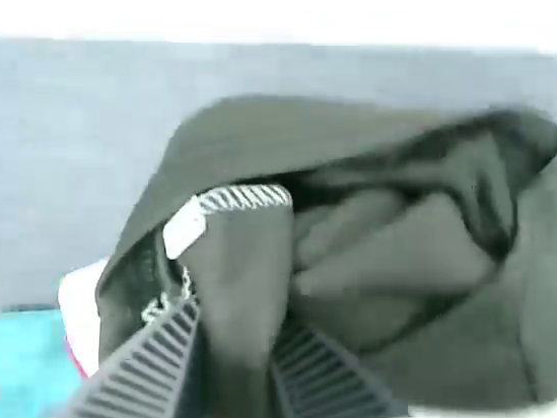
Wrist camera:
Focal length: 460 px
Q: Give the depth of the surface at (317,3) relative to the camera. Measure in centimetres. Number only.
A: 32.5
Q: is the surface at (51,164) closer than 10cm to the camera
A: no
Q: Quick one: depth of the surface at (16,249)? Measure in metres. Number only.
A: 0.288
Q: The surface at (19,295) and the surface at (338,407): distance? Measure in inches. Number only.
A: 10.4
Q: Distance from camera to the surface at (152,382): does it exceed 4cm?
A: yes
